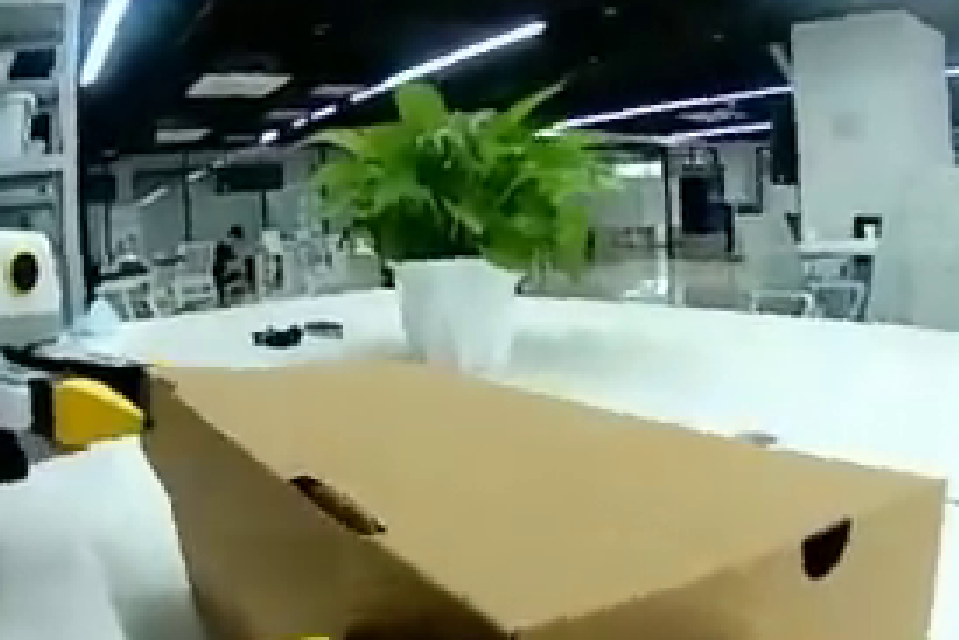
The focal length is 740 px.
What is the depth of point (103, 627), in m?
0.287
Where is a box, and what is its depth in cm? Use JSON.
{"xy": [544, 575], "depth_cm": 10.9}
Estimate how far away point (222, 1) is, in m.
4.237
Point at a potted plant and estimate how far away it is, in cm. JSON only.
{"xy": [467, 204], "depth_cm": 82.4}
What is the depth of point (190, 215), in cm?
533.9
